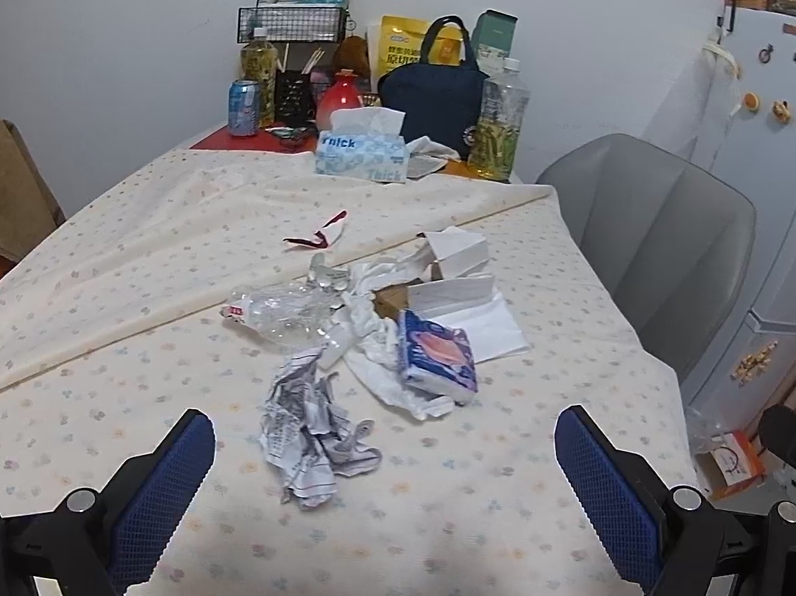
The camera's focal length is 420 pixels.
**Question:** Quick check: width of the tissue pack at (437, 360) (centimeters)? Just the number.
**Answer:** 5.7

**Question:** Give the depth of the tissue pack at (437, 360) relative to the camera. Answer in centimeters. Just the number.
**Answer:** 27.9

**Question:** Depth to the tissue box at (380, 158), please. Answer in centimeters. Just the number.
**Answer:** 59.5

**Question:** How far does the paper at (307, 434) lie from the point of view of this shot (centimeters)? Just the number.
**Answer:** 20.5

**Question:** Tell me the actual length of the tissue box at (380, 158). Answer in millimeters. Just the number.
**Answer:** 137

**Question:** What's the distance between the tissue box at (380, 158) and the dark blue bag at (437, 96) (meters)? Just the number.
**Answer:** 0.261

